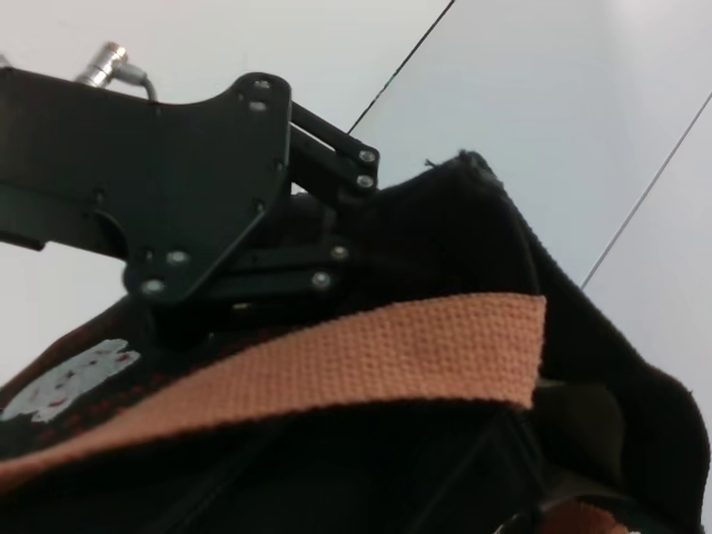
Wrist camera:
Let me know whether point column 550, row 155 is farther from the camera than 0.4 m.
yes

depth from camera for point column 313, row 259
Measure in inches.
6.5 in

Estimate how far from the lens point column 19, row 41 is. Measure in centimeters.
63.5 cm

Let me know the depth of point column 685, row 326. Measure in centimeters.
57.4 cm

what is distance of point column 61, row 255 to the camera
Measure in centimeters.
72.4 cm

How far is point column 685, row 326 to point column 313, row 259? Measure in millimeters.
500 mm

